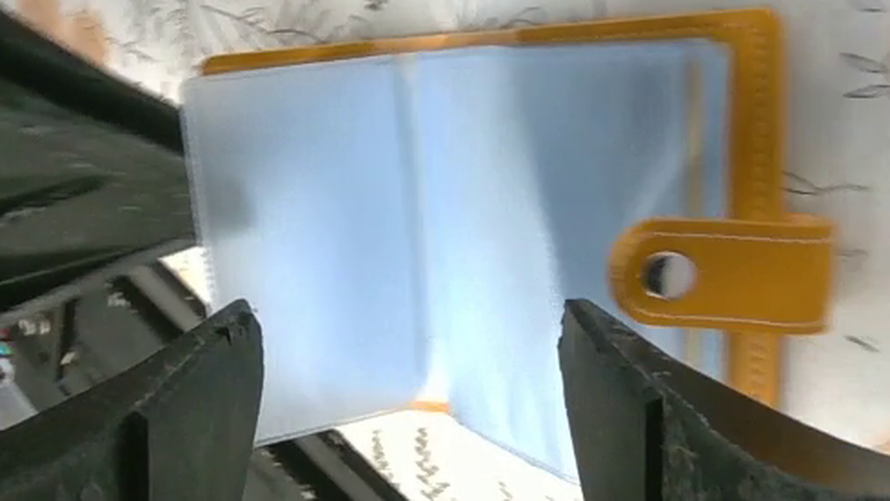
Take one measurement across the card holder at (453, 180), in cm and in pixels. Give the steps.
Actual size: about 13.2 cm
Edges: (213, 281), (826, 226)
Apparent size = sqrt((826 - 213)^2 + (281 - 226)^2) = 615 px
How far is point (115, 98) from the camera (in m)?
0.189
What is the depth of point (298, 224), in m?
0.189
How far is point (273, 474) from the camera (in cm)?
29.5
